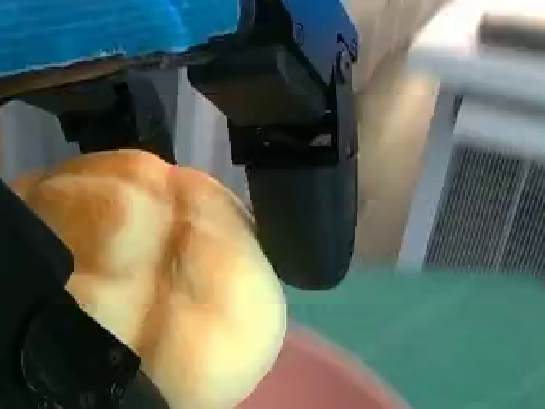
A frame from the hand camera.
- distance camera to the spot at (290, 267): 5.9 in
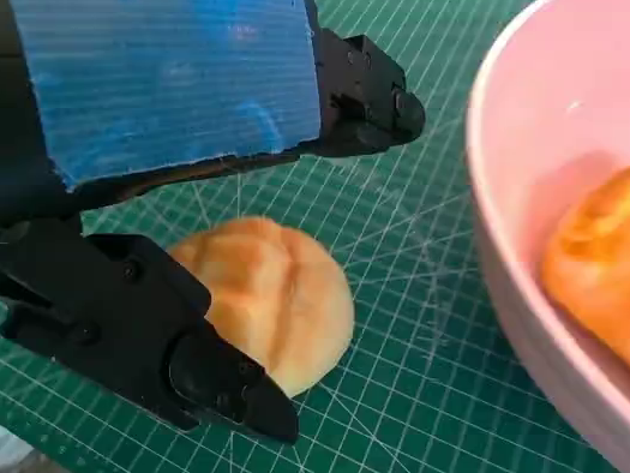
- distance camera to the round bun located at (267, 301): 6.0 in
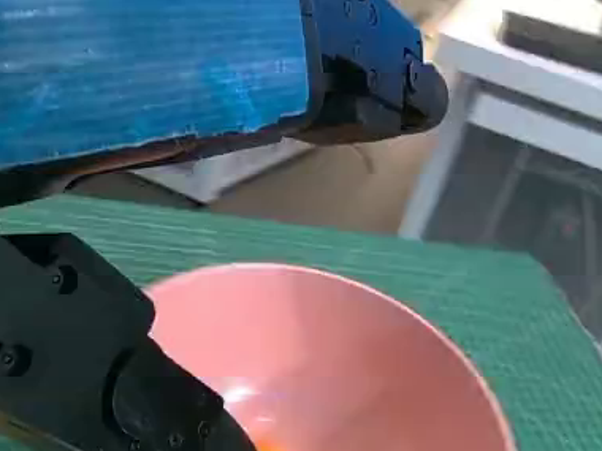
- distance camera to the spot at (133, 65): 2.4 in
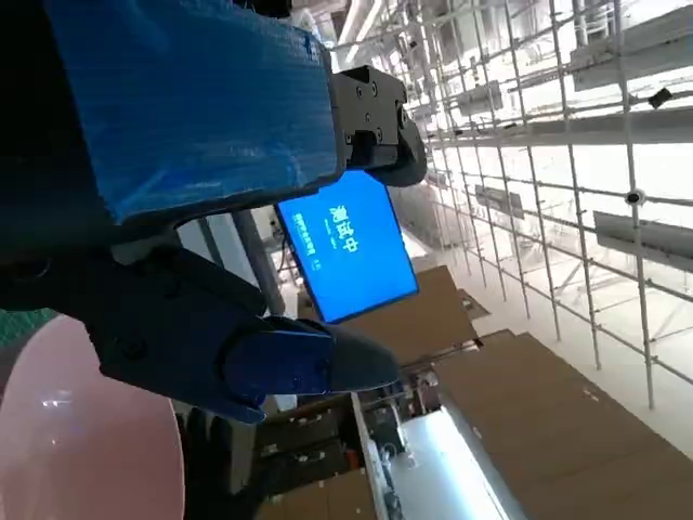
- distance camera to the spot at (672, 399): 111.5 in
